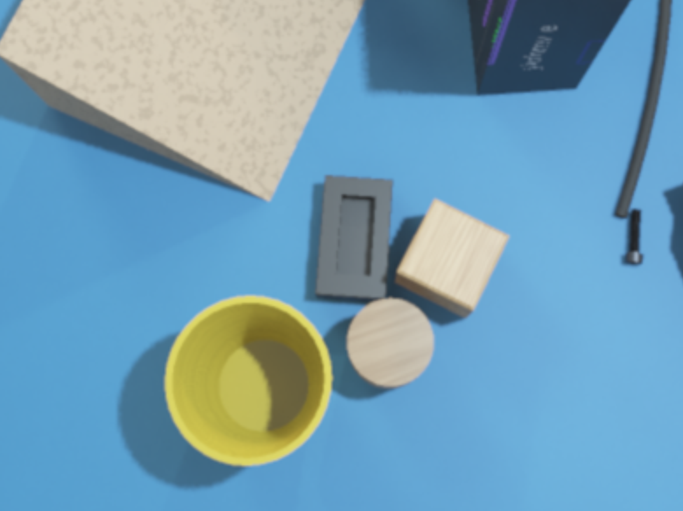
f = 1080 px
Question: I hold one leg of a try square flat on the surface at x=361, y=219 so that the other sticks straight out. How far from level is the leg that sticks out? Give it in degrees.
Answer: ~90 degrees

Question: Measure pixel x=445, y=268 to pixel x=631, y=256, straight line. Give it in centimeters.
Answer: ~10 cm

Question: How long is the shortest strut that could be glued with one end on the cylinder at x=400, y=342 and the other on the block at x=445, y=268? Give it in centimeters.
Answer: ~1 cm

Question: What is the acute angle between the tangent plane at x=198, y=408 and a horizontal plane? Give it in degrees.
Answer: ~82 degrees

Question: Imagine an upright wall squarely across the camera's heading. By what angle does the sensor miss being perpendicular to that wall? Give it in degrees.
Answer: ~9 degrees

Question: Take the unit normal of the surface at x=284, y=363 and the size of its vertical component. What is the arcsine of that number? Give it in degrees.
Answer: ~90 degrees

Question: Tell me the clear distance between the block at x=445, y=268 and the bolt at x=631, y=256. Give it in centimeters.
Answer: ~6 cm

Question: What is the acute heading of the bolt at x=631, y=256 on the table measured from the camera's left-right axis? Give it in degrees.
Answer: ~84 degrees

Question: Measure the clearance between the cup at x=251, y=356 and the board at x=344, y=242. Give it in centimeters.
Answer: ~2 cm

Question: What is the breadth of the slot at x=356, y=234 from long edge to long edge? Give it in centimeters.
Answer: ~2 cm

